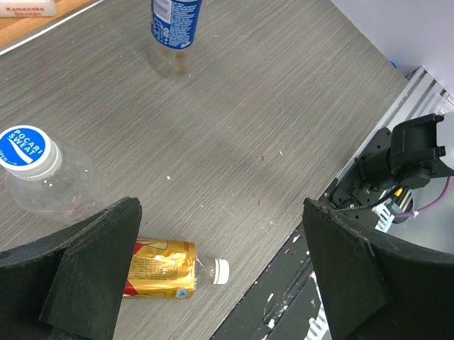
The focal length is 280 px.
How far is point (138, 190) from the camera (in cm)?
38.0
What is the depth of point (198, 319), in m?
0.359
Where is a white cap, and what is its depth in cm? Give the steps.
Pixel: (30, 155)
Endpoints: (30, 126), (30, 180)
Apparent size = 180 - 126 = 54 px
True size ≈ 3.3 cm
Distance = focal length · true size / apparent size = 280 · 3.3 / 54 = 17.1 cm
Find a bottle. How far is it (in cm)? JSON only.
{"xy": [174, 17], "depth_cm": 33.0}
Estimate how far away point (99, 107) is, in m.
0.394
